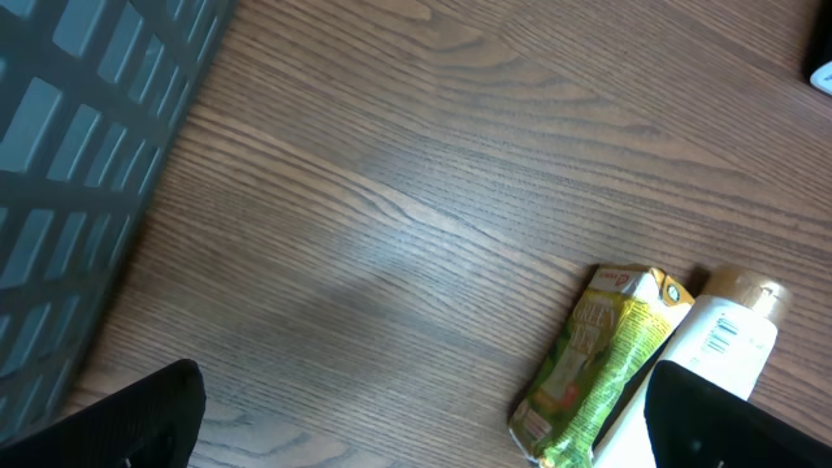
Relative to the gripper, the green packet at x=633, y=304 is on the right.
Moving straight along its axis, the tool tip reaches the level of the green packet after 0.13 meters.
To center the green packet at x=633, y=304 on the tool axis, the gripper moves 0.13 meters right and 0.07 meters down.
